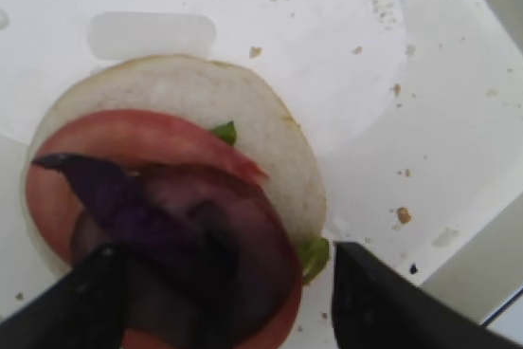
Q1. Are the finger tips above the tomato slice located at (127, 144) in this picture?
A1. no

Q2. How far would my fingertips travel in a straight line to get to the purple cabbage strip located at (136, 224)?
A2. approximately 2.8 centimetres

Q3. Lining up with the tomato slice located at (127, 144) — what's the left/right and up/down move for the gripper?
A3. 2.8 centimetres left, 3.0 centimetres up

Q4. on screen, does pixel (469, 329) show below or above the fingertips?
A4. below

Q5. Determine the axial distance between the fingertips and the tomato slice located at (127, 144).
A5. approximately 1.9 centimetres

